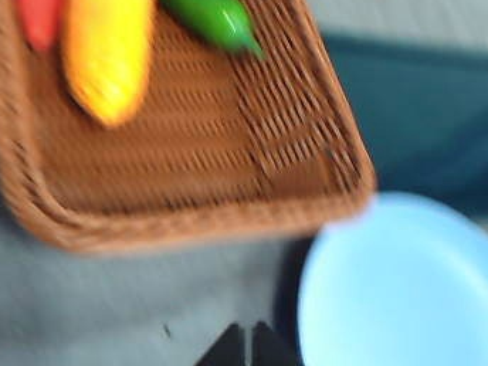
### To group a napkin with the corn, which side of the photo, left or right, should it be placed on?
left

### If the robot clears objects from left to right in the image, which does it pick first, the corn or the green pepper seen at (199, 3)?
the corn

